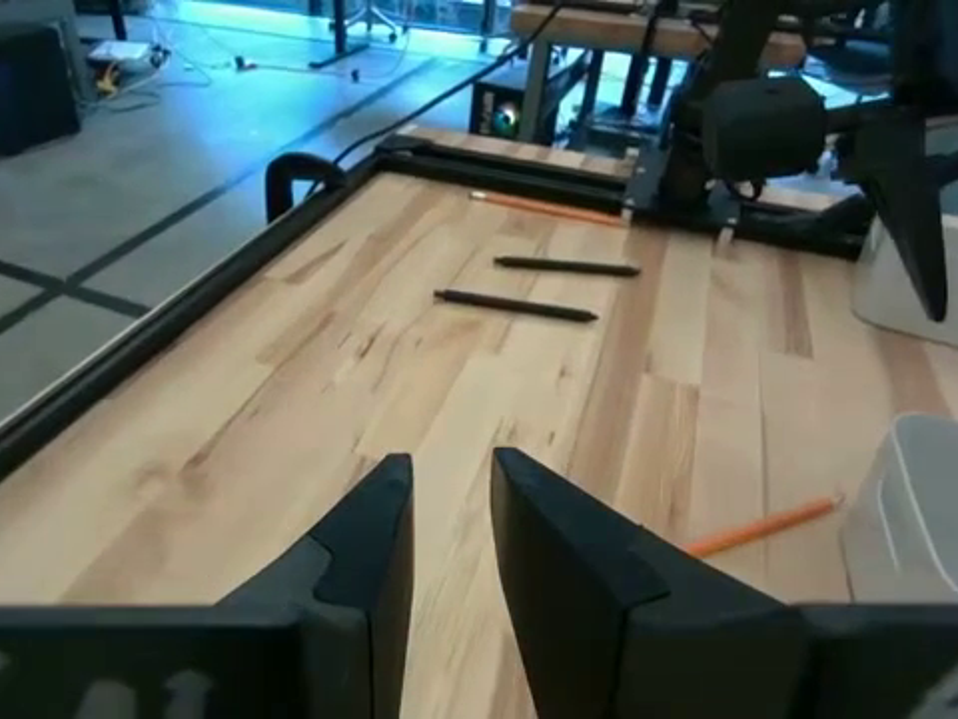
**How far in front of the end effector tip, along its axis, is the orange pencil located at [779, 520]?**
24.3 cm

**In the photo, does the orange pencil located at [779, 520] appear to the left of the hand?**
no

**vertical gripper-frame offset to the orange pencil located at [779, 520]?**
down by 16.9 cm

